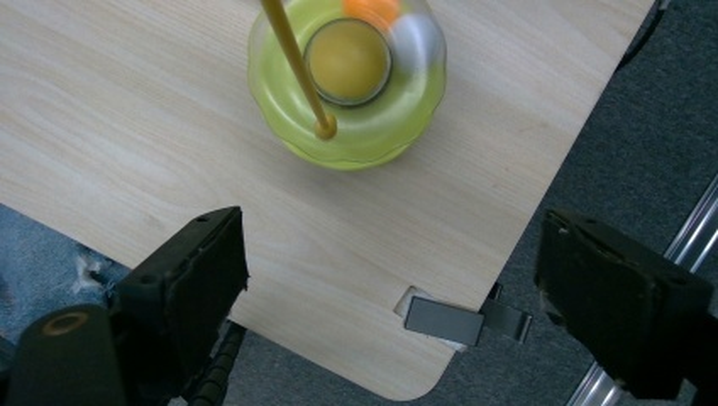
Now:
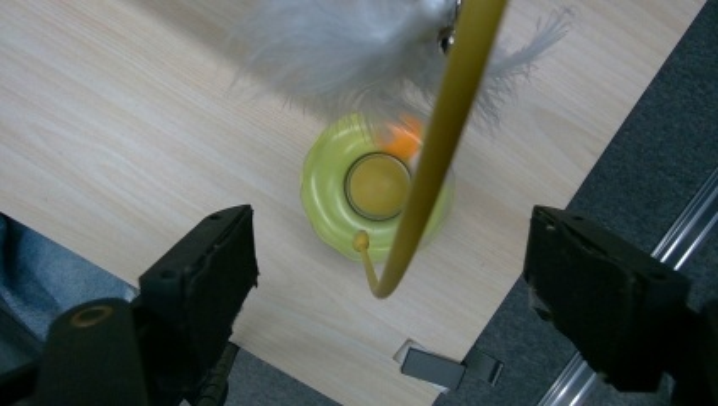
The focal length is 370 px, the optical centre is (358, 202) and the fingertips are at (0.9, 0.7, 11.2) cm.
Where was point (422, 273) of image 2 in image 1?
[420, 201]
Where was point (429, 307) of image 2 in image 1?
[433, 243]
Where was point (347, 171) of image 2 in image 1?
[305, 51]
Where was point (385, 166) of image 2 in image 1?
[352, 32]
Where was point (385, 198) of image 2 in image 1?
[356, 74]
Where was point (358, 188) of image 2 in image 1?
[318, 61]
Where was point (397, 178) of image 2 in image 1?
[369, 48]
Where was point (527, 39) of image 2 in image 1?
out of view
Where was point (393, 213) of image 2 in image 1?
[368, 92]
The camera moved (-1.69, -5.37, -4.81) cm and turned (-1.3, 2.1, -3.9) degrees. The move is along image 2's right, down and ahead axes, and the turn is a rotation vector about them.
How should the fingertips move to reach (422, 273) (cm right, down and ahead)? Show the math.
Match in image 1: (420, 201)
Lens distortion: small
Corrected for the turn = (420, 201) rotated by (1.3, -2.1, 3.9) degrees = (406, 196)
Parallax in y = 196 - 273 = -77 px
Pixels from centre = 196 - 202 = -6 px
Depth = (focal length * move down - pixels from centre * move ahead) / parallax = (370 * (-5.37) - (-6) * (-4.81)) / (-77) = (-1986.9 - 28.86) / (-77) = -2015.76 / (-77) = 26.2 cm
Right of the camera = (x - centre x) * depth / focal length = (422 - 358) * 26.2 / 370 = 4.5 cm
Down from the camera = (y - centre y) * depth / focal length = (273 - 202) * 26.2 / 370 = 5.0 cm
From the fingertips = (right, down, depth) - fingertips = (4.5, 5.0, 26.2) - (0.9, 0.7, 11.2) = (3.6, 4.3, 15.0) cm
Between the fingers? no
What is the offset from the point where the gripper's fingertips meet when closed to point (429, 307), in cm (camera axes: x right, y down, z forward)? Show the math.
Match in image 1: (433, 243)
Lens distortion: small
Corrected for the turn = (433, 243) rotated by (1.3, -2.1, 3.9) degrees = (416, 239)
Parallax in y = 239 - 307 = -68 px
Pixels from centre = 239 - 202 = 37 px
Depth = (focal length * move down - pixels from centre * move ahead) / parallax = (370 * (-5.37) - 37 * (-4.81)) / (-68) = (-1986.9 - (-177.97)) / (-68) = -1808.93 / (-68) = 26.6 cm
Right of the camera = (x - centre x) * depth / focal length = (429 - 358) * 26.6 / 370 = 5.1 cm
Down from the camera = (y - centre y) * depth / focal length = (307 - 202) * 26.6 / 370 = 7.5 cm
From the fingertips = (right, down, depth) - fingertips = (5.1, 7.5, 26.6) - (0.9, 0.7, 11.2) = (4.2, 6.8, 15.4) cm
Between the fingers? no
